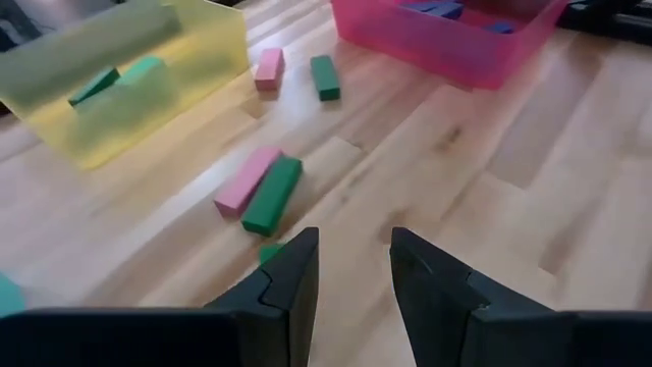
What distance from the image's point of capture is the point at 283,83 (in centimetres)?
41.4

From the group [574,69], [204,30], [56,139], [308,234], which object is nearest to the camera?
[308,234]

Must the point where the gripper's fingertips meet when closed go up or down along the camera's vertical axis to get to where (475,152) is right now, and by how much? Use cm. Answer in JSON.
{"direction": "up", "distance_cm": 5.1}

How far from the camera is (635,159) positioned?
0.293 meters

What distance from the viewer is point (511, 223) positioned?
26.2 centimetres

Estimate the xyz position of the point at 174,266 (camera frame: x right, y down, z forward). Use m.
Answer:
(-0.123, 0.064, 0.262)

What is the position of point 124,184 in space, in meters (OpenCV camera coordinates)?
(-0.202, -0.002, 0.325)

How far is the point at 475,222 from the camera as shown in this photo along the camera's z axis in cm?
26.5

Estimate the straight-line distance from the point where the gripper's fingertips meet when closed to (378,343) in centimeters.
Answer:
13.6

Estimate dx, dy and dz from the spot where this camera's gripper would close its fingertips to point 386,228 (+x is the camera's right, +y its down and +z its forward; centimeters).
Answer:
(3.7, 1.5, 15.9)

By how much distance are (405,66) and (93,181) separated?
1.233 feet

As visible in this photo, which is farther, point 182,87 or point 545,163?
point 182,87

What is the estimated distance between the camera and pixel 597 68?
0.385 meters

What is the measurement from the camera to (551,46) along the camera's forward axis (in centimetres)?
42.3

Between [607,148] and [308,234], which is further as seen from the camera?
[607,148]

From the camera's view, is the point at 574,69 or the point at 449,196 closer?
the point at 449,196

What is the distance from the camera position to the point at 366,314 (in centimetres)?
22.7

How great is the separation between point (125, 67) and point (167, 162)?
23.2cm

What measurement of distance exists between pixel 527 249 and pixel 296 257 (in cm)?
23.0

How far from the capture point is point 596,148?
305mm

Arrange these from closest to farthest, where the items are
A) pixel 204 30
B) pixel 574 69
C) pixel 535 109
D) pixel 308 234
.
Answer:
pixel 308 234 < pixel 535 109 < pixel 574 69 < pixel 204 30

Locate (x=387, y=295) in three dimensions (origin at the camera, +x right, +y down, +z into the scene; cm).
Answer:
(4.2, 7.7, 23.4)

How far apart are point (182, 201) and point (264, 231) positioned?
0.094 meters

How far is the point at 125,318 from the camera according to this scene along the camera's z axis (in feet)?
0.113

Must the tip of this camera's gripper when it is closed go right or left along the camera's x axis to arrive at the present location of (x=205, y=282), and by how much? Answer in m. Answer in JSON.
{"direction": "left", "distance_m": 0.104}

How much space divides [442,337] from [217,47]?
0.406 m

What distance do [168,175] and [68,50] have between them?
10.37 inches
